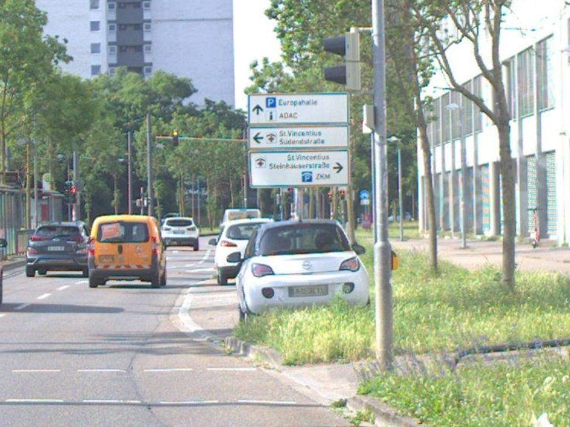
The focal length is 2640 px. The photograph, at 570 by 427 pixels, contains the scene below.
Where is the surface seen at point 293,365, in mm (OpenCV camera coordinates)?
(91, 1575, 27401)

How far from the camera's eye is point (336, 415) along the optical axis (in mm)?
21657

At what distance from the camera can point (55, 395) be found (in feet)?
77.9

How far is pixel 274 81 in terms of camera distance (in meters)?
73.5

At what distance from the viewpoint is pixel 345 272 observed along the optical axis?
35170 mm

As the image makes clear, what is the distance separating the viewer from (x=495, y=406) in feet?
62.5

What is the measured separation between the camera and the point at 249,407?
22295 millimetres

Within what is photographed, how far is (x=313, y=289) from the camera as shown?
35221mm

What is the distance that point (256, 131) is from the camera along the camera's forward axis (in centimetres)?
7175

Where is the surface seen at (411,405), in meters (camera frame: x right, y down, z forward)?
(1.00, 1.52, 20.99)

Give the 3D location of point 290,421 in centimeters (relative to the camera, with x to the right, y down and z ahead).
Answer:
(4, 165, 2100)

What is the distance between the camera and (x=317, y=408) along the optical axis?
22.5m
